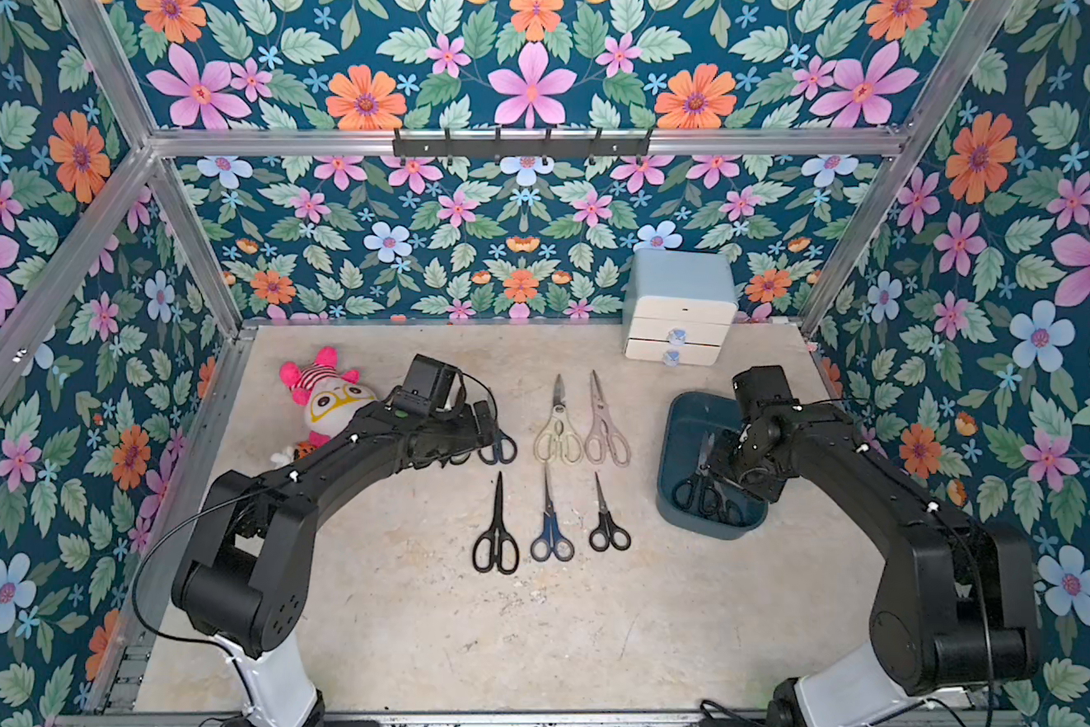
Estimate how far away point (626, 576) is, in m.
0.901
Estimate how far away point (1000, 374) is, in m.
0.814
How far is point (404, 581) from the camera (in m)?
0.898
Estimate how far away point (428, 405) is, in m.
0.741
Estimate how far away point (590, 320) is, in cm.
126.5
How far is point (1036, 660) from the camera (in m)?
0.450
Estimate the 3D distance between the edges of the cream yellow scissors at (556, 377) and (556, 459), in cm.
16.8
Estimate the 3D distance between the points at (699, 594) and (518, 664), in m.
0.285
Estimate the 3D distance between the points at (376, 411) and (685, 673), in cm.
54.9
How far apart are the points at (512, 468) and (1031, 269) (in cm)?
75.4
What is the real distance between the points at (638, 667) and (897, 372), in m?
0.655
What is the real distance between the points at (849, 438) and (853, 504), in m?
0.081
